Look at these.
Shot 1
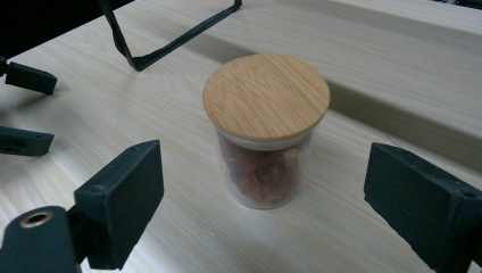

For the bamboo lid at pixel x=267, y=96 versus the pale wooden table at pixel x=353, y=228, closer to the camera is the bamboo lid.
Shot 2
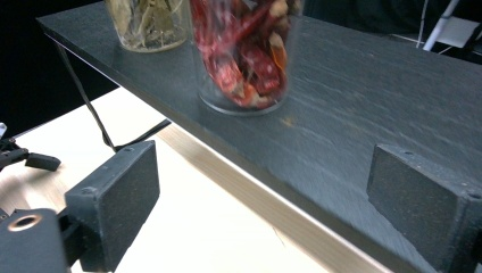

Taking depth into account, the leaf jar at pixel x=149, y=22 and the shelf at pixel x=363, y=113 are 17.5cm apart.
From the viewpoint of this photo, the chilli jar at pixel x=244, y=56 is 13.5cm away.
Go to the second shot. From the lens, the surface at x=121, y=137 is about 44.1cm away.
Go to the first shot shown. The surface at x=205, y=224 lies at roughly 17.7cm from the camera.
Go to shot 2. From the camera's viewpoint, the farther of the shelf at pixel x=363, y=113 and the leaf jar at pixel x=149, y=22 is the leaf jar.
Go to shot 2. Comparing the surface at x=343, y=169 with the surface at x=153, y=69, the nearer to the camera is the surface at x=343, y=169.
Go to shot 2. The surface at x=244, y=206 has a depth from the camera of 34.9cm.
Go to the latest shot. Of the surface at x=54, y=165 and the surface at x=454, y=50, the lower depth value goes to the surface at x=54, y=165.
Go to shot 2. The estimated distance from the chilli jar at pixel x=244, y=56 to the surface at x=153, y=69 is 9.1cm.
